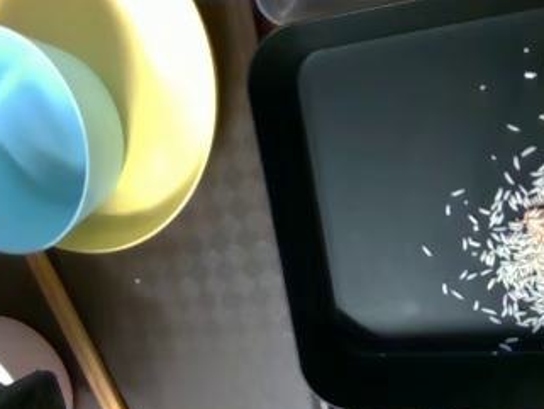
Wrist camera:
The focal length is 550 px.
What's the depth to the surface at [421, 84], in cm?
approx. 25.9 cm

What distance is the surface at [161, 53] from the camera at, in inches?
approx. 11.9 in

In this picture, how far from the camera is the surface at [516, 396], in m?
approx. 0.254 m

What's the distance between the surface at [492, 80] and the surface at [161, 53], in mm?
approx. 171 mm

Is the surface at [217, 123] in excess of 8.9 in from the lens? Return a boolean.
true

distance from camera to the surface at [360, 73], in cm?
approx. 26.9 cm

